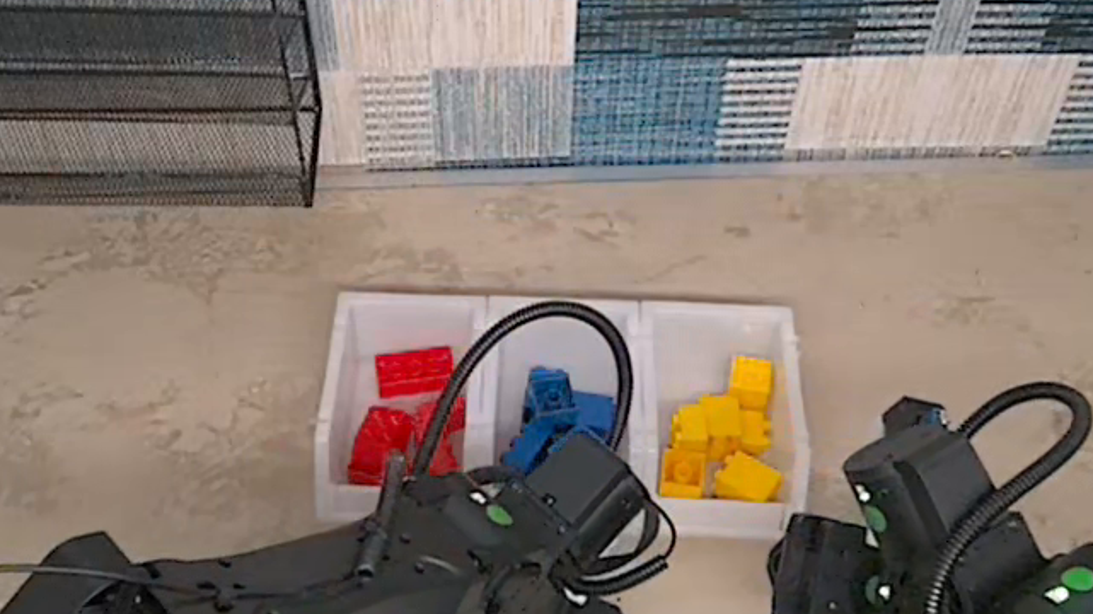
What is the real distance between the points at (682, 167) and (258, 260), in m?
0.417
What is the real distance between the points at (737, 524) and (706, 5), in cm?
46.0
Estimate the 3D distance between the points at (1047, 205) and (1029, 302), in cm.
14.4
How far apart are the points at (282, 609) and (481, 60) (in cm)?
72.7
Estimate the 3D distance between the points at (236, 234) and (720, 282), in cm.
44.3
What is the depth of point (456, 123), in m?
1.228
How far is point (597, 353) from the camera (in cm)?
81.8
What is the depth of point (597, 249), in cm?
117.7
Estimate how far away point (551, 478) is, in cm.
72.6
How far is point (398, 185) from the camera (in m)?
1.247
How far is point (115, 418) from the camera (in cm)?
106.5
